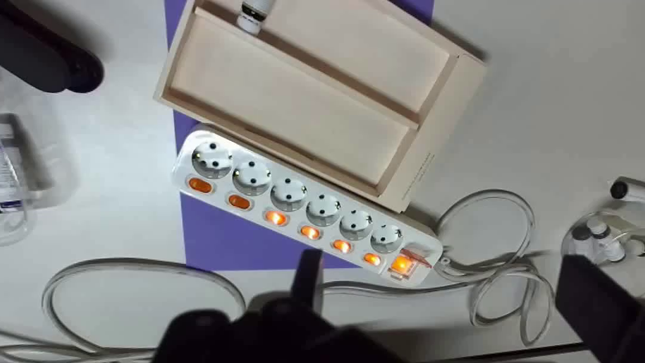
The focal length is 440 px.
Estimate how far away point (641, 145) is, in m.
0.570
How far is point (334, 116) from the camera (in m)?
0.475
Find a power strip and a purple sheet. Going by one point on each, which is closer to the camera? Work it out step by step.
Power strip: at (237, 178), depth ≈ 46.2 cm
Purple sheet: at (231, 244), depth ≈ 52.3 cm
Compare the depths: 46.2 < 52.3
Answer: power strip
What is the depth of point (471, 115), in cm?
50.8
